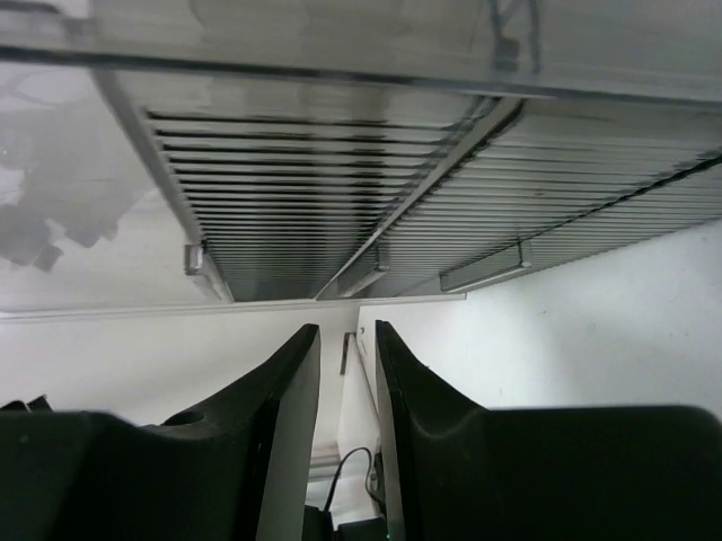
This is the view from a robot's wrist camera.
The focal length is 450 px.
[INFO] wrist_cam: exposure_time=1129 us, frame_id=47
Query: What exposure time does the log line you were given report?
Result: The log line reports an exposure time of 1129 us.
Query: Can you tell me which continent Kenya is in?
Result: Kenya is in Africa.
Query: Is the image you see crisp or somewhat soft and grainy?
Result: The image is somewhat soft and grainy.
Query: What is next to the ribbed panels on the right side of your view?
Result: A plain, pale wall-like surface is next to the ribbed panels on the right.
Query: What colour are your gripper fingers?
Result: My gripper fingers are black.
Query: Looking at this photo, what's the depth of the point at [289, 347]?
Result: 11.6 centimetres
